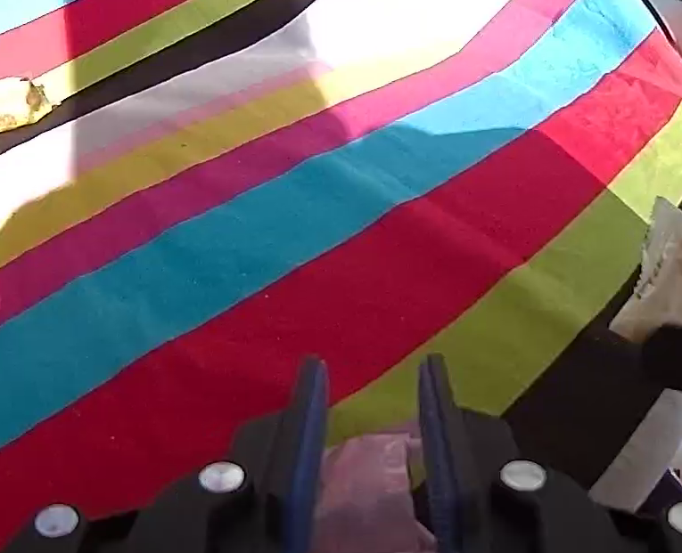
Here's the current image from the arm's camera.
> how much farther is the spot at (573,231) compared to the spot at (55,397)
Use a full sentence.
Relative to the spot at (55,397), the spot at (573,231) is further back by 6.2cm.
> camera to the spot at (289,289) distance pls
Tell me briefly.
From the lens, the spot at (289,289) is about 24.1cm away.
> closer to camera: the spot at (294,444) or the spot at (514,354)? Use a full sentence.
Looking at the spot at (294,444) and the spot at (514,354), the camera sits closer to the spot at (294,444).
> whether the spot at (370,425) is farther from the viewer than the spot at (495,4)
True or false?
false
